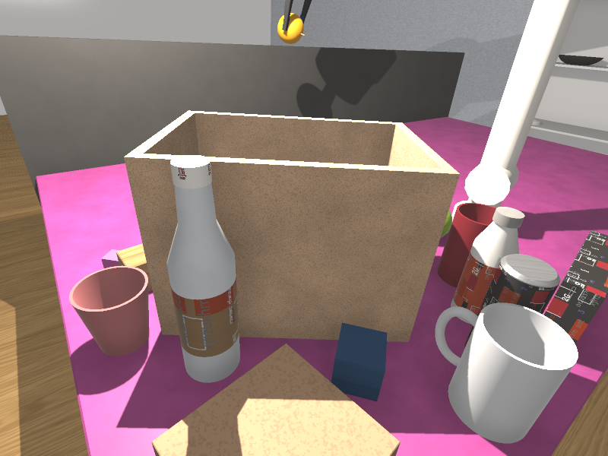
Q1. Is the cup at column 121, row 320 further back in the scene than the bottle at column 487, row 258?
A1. No

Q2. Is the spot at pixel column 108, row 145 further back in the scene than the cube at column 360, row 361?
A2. Yes

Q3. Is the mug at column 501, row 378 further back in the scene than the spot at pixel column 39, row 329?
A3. No

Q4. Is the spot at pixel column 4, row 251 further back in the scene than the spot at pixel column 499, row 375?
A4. Yes

